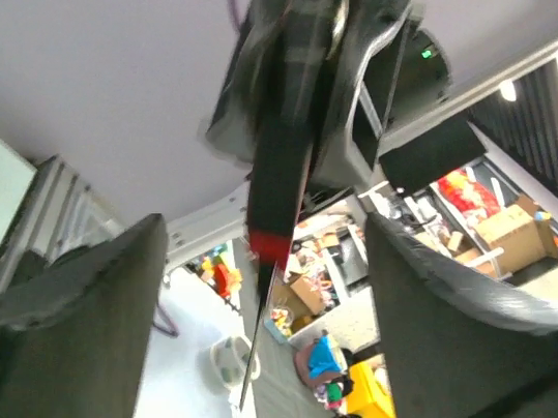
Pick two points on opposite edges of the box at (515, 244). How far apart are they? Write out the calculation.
True span ≈ 54.6 cm
Opposite edges: (498, 214), (527, 265)
Span in pixels = √((527 − 498)² + (265 − 214)²) = 59 px
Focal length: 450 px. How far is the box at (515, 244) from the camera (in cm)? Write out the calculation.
Distance from the camera = focal length × true span / span in pixels = 450 × 54.6 / 59 = 416.4 cm
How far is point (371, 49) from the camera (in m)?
0.150
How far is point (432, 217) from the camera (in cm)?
460.4
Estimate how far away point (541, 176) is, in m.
4.472
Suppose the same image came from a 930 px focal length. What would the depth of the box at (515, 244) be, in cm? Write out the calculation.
Distance from the camera = focal length × true span / span in pixels = 930 × 54.6 / 59 = 860.6 cm
